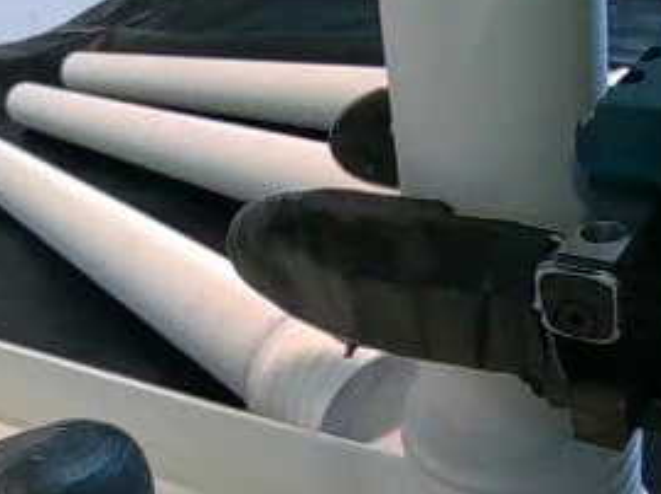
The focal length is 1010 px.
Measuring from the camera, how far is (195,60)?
0.56 m

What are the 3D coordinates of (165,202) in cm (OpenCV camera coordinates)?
(-7.5, -1.9, 46.8)

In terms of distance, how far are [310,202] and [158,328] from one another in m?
0.18

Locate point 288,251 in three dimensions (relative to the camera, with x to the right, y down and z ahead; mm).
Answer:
(-7, 1, 186)

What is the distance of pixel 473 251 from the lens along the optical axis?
0.16m

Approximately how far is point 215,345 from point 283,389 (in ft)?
0.15

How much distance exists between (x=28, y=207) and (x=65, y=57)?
9.56 inches

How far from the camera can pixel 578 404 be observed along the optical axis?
0.15 m

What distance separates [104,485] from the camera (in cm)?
8.8

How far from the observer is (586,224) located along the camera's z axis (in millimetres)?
147

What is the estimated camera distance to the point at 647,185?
0.486ft

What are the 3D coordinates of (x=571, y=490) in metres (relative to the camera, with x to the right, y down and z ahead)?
(0.048, 0.048, 0.191)

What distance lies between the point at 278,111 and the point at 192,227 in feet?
0.32

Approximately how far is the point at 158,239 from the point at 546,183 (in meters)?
0.24

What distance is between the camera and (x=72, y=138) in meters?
0.54

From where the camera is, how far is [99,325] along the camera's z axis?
0.38 meters

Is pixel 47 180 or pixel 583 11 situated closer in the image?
pixel 583 11

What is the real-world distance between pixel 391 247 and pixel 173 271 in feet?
0.66

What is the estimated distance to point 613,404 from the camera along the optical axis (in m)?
0.15
